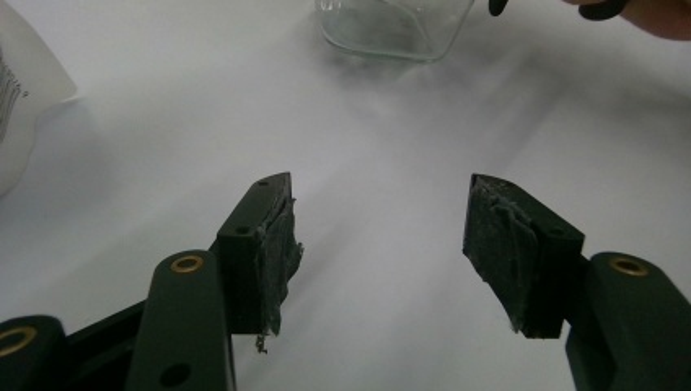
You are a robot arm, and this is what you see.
Q: Say how far the spot at (303, 72) is from the pouch seen at (22, 98).
[A] 20.6 cm [B] 7.1 cm [C] 12.1 cm [D] 4.2 cm
A: [C] 12.1 cm
Q: Not the pixel distance, the real one: how far is the spot at (80, 23) from the spot at (370, 36)?
[A] 14.8 cm [B] 9.7 cm
A: [A] 14.8 cm
Q: How far is the pouch seen at (22, 98) from me, looking through this camera?
[A] 22.8 cm [B] 14.4 cm
A: [B] 14.4 cm
Q: how far is it the spot at (100, 171) to the spot at (59, 181)
[A] 1.4 cm [B] 2.5 cm [C] 4.5 cm
A: [A] 1.4 cm
Q: Distance of the spot at (541, 254) from the lens?
[A] 4.3 cm [B] 7.2 cm
A: [B] 7.2 cm
Q: When you look at this photo, can you tell me which of the two, the spot at (370, 36) or the spot at (100, 171), is positioned farther away from the camera that took it?
[A] the spot at (370, 36) [B] the spot at (100, 171)
A: [A] the spot at (370, 36)
Q: Is the spot at (59, 181) further away from the camera than the spot at (303, 72)?
[A] Yes [B] No
A: [B] No
Q: Could you estimate how far the spot at (227, 158) is from the camera?
[A] 25.7 cm [B] 15.4 cm [C] 43.0 cm [D] 72.1 cm
A: [B] 15.4 cm
